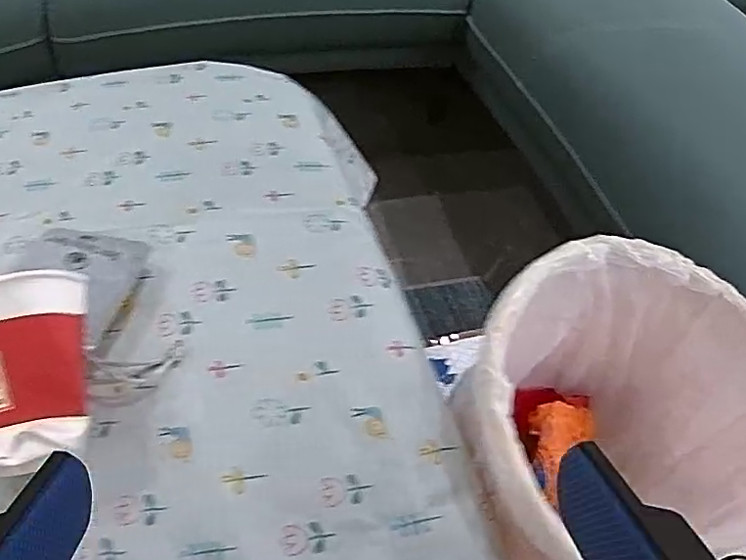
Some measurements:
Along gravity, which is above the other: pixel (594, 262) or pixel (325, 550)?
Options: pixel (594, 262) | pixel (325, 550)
pixel (594, 262)
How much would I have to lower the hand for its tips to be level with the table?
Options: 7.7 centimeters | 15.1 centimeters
15.1 centimeters
